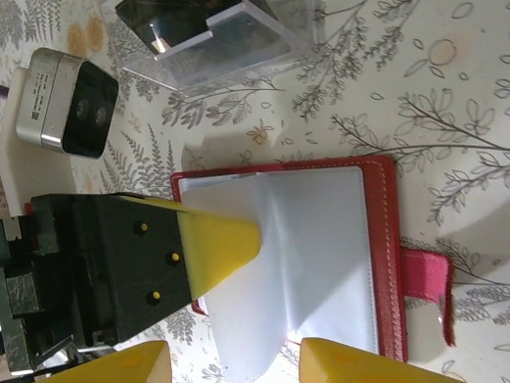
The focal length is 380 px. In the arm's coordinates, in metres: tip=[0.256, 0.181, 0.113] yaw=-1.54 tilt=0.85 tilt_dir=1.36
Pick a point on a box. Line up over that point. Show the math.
Box: at (251, 11)
Spot straight below the gripper: (413, 251)
Error right in the picture ~ -0.051 m
Error up in the picture ~ 0.095 m
Picture right, in the arm's axes = (cos(yaw), sin(yaw)) = (cos(-1.54), sin(-1.54)) = (0.031, -1.000)
Picture up, in the arm's axes = (-sin(yaw), cos(yaw)) = (1.000, 0.031)
Move = error right * picture right + error up * picture up = -0.051 * (0.031, -1.000) + 0.095 * (1.000, 0.031) = (0.093, 0.054) m
Goal = tip + move = (0.256, 0.181) + (0.093, 0.054) = (0.349, 0.235) m
Length of the move = sqrt(0.093**2 + 0.054**2) = 0.108 m
Lined up before the move (within 0.02 m)? 0.108 >= 0.02, so no
